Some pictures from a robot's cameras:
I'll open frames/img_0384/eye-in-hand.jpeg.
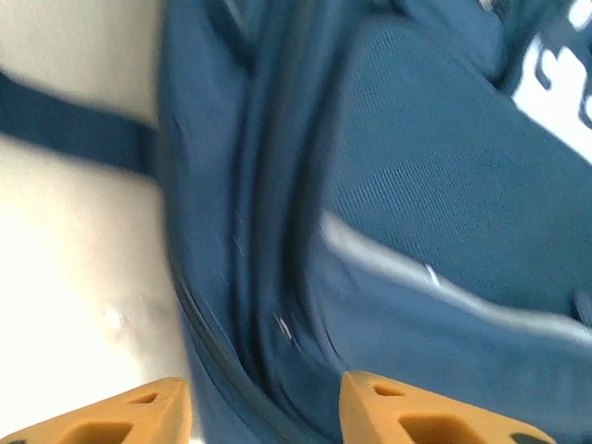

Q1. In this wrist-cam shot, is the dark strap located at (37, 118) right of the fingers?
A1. No

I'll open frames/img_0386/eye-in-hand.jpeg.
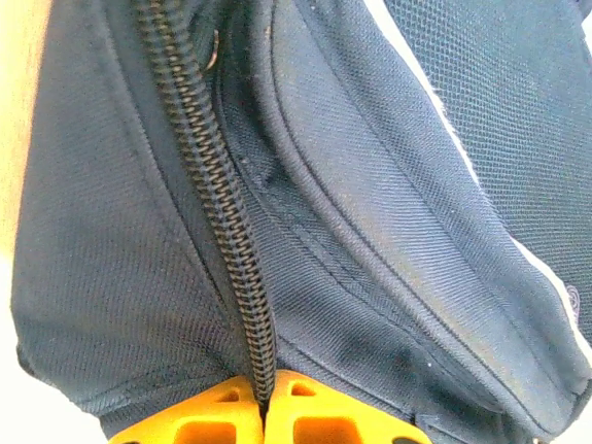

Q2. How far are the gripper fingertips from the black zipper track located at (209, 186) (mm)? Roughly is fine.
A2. 52

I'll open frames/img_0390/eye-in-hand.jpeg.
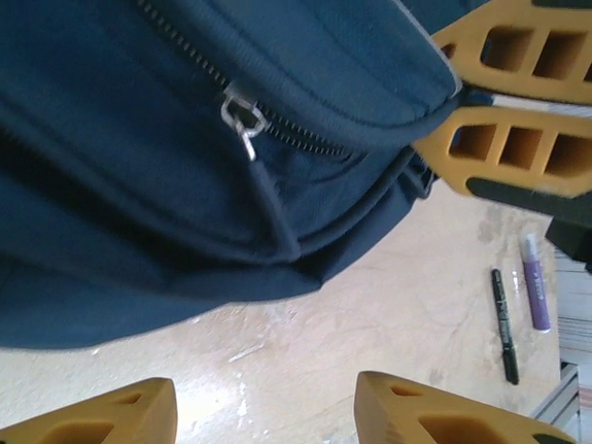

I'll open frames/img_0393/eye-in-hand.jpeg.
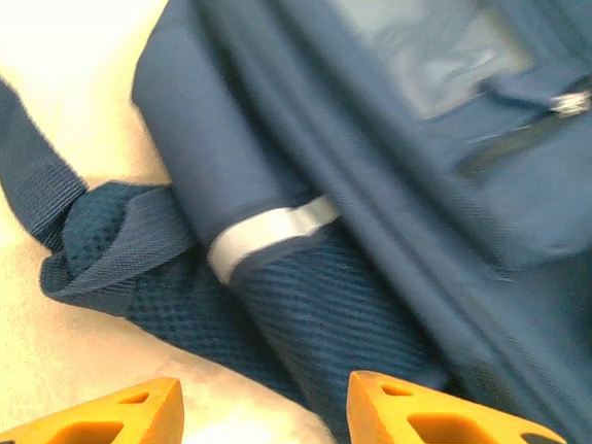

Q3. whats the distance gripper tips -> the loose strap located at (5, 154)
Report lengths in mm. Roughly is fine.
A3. 134

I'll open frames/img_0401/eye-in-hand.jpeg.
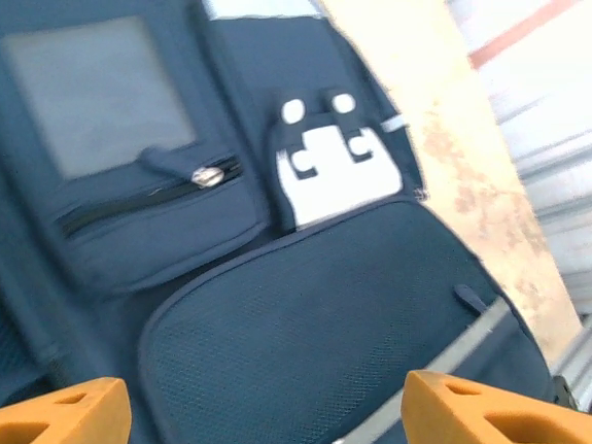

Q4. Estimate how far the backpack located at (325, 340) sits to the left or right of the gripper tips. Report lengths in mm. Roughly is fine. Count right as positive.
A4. 33

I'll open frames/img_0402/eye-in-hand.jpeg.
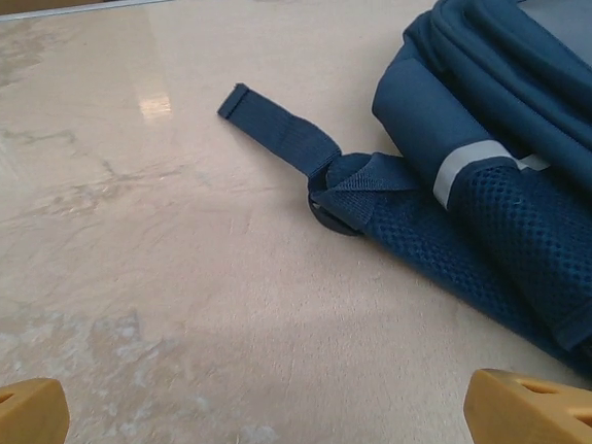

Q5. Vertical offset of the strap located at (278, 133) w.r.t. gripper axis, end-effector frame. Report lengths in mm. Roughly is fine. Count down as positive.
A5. -28

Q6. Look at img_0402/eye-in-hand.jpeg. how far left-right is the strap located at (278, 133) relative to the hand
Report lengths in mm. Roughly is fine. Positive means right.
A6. 7

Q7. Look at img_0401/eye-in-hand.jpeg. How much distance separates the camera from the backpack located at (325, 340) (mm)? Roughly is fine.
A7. 226

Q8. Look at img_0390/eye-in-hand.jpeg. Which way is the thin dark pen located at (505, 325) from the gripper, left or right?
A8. right

